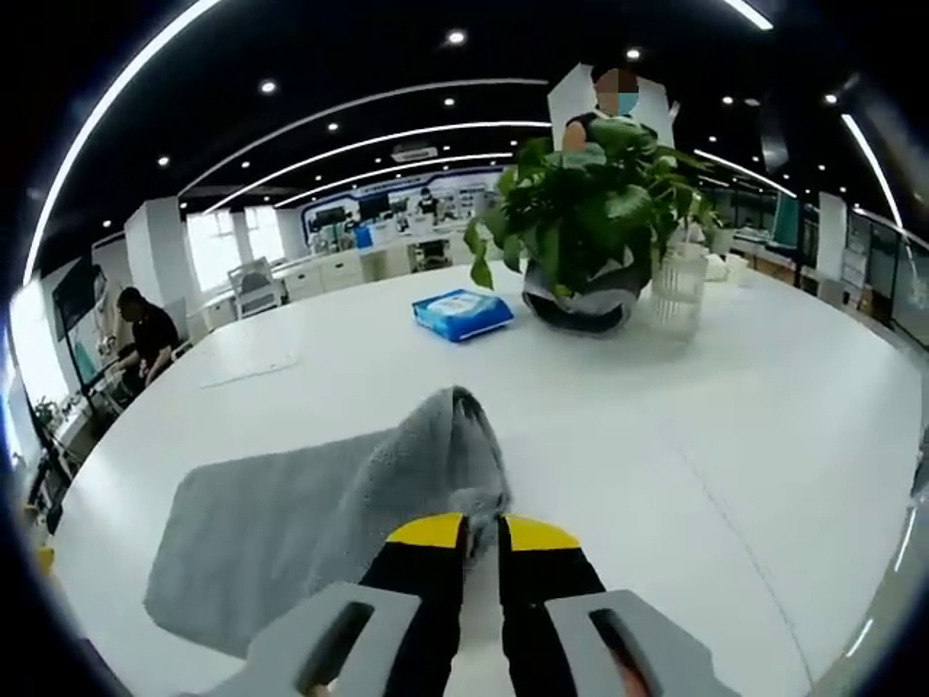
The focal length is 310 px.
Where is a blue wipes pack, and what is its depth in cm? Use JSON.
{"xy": [460, 311], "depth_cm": 46.1}
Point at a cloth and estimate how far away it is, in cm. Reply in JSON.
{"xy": [305, 523], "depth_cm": 18.5}
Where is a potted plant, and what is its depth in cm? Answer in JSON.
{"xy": [588, 217], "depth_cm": 29.5}
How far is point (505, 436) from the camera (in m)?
0.265
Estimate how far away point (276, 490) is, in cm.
21.3
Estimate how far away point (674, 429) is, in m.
0.235
